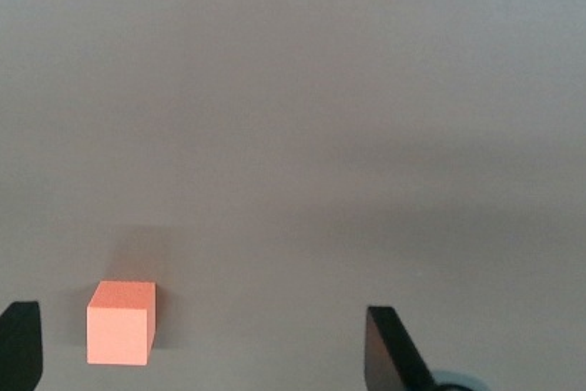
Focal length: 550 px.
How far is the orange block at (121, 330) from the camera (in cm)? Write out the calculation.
Physical size ≈ 8.3 cm
Endpoints: (121, 281), (121, 364)
Apparent size = 364 - 281 = 83 px
Depth = focal length · physical size / apparent size = 550 · 8.3 / 83 = 55.0 cm
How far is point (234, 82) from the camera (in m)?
0.570
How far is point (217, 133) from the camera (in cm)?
58.0
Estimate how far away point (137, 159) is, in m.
0.583
